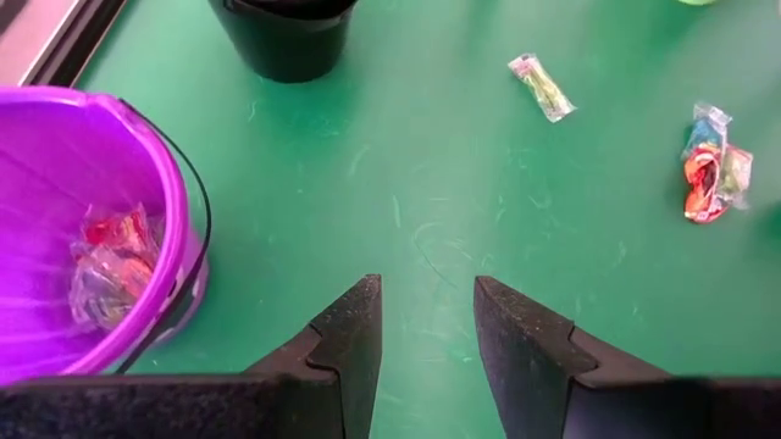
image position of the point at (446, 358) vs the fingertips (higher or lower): lower
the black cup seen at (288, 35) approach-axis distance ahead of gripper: 245 mm
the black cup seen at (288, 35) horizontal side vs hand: left
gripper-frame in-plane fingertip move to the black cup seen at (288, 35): 94 mm to the left; 89 mm up
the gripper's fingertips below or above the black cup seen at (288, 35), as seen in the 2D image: below
